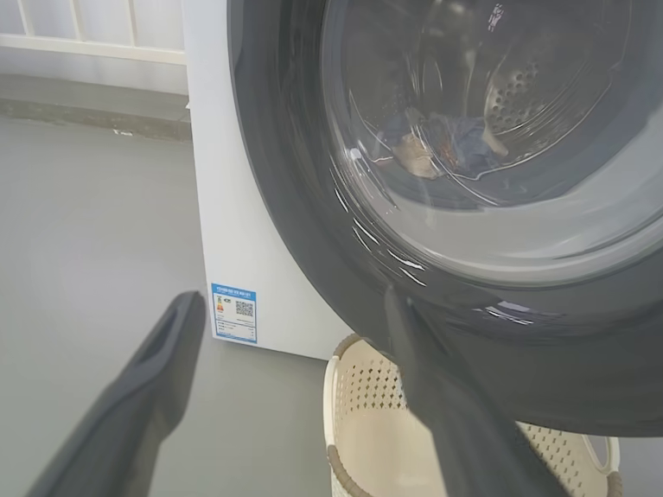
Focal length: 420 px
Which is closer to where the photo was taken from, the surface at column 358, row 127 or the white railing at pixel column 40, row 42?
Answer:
the surface at column 358, row 127
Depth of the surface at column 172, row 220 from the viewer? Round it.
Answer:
about 101 cm
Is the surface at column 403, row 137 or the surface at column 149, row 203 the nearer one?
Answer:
the surface at column 403, row 137
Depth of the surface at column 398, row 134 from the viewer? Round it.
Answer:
about 46 cm
